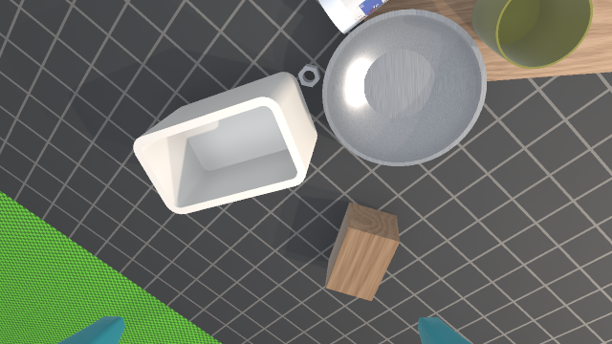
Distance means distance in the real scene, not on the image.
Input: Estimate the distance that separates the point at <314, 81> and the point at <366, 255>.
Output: 7.7 inches.
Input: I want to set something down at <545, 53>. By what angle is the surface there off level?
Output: 89°.
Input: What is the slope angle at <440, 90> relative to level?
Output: 25°.
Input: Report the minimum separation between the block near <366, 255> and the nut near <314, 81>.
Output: 5.7 inches.
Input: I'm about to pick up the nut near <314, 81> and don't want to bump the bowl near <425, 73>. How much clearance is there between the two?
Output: 0.6 inches.
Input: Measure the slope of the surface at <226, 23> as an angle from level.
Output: 0°.
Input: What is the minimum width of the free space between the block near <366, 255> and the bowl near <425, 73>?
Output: 3.0 inches.
